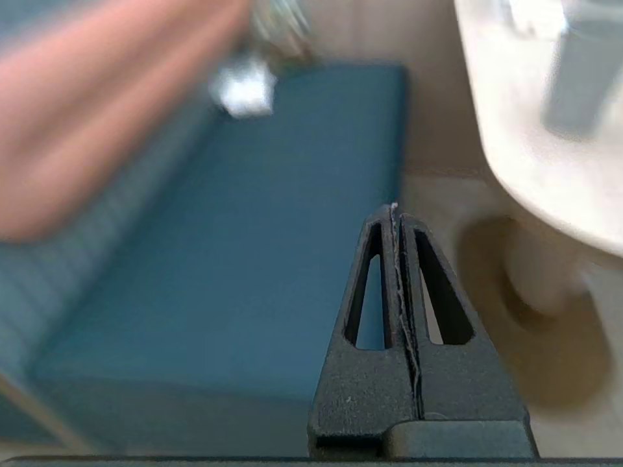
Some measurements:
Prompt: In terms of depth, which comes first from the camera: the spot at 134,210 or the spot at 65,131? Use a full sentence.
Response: The spot at 134,210 and the spot at 65,131 differ in depth, and the closer of them is the spot at 65,131.

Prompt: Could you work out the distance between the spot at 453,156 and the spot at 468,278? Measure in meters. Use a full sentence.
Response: The estimated distance from the spot at 468,278 to the spot at 453,156 is 0.570 m.

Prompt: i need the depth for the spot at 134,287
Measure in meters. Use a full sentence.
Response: Relative to the camera, the spot at 134,287 sits at a depth of 0.682 m.

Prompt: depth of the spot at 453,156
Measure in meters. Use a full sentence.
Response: From the lens, the spot at 453,156 is about 1.593 m away.

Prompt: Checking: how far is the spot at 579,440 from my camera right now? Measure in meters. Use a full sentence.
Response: The spot at 579,440 appears at a camera distance of 0.873 m.

